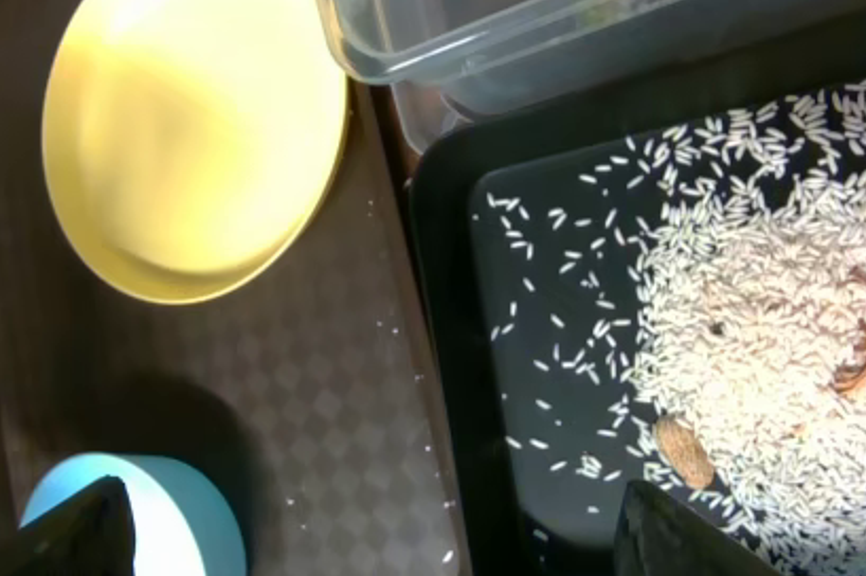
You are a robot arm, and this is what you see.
Input: If the robot moves its gripper to the right, does the gripper move away from the yellow plate at (195, 98)?
[A] No
[B] Yes
Output: B
Input: Will the fingertips stop short of the brown tray at (267, 384) if the gripper is pushed forward 300 millimeters?
[A] No
[B] Yes
Output: A
Input: If the gripper moves right, does it get farther from the brown tray at (267, 384)?
[A] Yes
[B] No
Output: A
Input: Quick one: in the image, is the brown tray at (267, 384) down or up from the yellow plate at (195, 98)?
[A] down
[B] up
Output: A
Input: Is 600 millimeters of forward travel enough to carry the fingertips beyond the point where they line up with the yellow plate at (195, 98)?
[A] Yes
[B] No
Output: A
